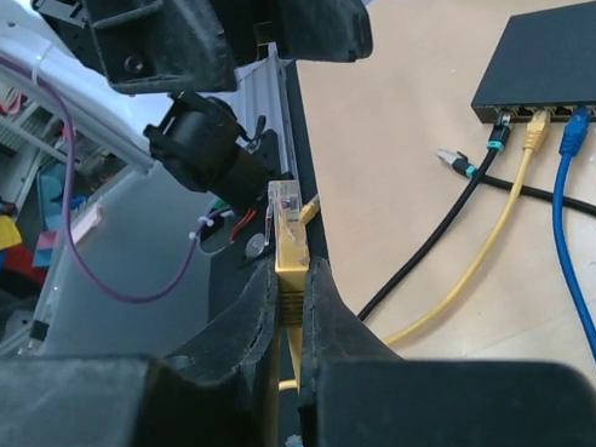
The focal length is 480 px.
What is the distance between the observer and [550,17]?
0.374 meters

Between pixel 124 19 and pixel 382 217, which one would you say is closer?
pixel 124 19

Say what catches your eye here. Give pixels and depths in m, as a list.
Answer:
- counter (433, 72): 0.477 m
- yellow plug (285, 212): 0.142 m

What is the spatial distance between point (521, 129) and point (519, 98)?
27mm

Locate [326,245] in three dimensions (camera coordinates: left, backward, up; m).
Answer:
(-0.027, -0.457, -0.020)

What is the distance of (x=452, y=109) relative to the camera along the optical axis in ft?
1.422

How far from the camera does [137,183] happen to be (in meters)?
0.876

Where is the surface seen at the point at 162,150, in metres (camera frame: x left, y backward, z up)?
(0.130, -0.464, 0.071)

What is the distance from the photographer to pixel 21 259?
2.282m

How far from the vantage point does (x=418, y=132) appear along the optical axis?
0.447 m

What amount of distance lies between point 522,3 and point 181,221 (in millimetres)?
498

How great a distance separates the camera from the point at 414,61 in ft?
1.657

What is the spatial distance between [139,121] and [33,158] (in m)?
2.747

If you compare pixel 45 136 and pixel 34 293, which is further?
pixel 45 136

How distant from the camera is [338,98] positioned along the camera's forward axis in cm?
56.9

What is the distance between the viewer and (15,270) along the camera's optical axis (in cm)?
221.5

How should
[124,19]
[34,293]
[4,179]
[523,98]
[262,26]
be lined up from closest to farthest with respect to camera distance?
[124,19] → [262,26] → [523,98] → [34,293] → [4,179]

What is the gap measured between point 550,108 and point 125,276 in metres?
0.598
